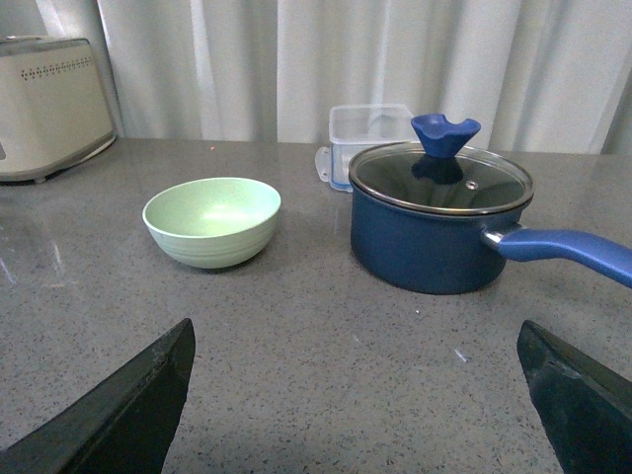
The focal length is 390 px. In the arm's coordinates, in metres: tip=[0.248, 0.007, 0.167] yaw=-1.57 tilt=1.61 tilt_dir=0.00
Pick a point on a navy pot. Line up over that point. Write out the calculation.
Navy pot: pixel (434, 232)
Spot straight below the gripper: below the image
Gap right in the image ~ 0.086 m
Gap up in the image ~ 0.210 m
Image right, in the arm's axes = (cos(yaw), sin(yaw)) = (cos(-1.57), sin(-1.57)) = (0.001, -1.000)
Image up, in the arm's axes = (-sin(yaw), cos(yaw)) = (1.000, 0.001)
Move = gap right * image right + gap up * image up = 0.086 * (0.001, -1.000) + 0.210 * (1.000, 0.001) = (0.210, -0.086) m
Goal = tip + move = (0.248, 0.007) + (0.210, -0.086) = (0.458, -0.079) m
Distance to move = sqrt(0.210**2 + (-0.086)**2) = 0.227 m
Lined up already (within 0.02 m)? 0.227 >= 0.02, so no
